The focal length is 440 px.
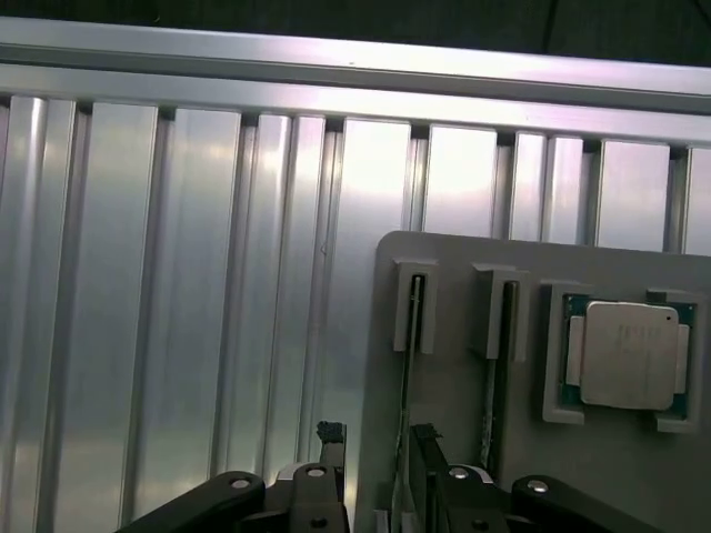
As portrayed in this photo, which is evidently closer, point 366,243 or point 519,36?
point 366,243

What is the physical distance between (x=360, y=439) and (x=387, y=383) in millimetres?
28

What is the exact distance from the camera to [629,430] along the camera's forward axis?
0.188 m

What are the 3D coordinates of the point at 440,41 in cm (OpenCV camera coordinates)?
(20.8, -55.8, 105.4)

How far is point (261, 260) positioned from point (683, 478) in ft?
0.684

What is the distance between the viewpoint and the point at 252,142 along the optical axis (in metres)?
0.205

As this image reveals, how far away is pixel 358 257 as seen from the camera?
0.199 m

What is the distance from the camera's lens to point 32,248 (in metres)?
0.203

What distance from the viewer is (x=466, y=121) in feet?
0.658

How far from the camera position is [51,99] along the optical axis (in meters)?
0.204

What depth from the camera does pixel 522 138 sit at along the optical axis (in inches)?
7.91

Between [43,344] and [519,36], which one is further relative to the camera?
[519,36]

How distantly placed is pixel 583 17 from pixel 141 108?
121.2cm

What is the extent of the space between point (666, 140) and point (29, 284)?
30.3 centimetres

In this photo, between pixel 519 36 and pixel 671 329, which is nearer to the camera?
pixel 671 329

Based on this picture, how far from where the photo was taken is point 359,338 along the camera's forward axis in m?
0.197

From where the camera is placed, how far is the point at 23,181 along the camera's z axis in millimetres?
204

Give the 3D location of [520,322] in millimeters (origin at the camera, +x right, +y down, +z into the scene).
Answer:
(64, 20, 168)

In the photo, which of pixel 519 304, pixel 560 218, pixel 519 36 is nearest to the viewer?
pixel 519 304

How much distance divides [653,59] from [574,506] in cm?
131.7

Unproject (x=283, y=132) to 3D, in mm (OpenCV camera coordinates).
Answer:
(-33, -65, 203)

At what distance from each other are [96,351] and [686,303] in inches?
10.18

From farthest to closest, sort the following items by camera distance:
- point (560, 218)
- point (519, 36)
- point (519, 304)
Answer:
point (519, 36), point (560, 218), point (519, 304)
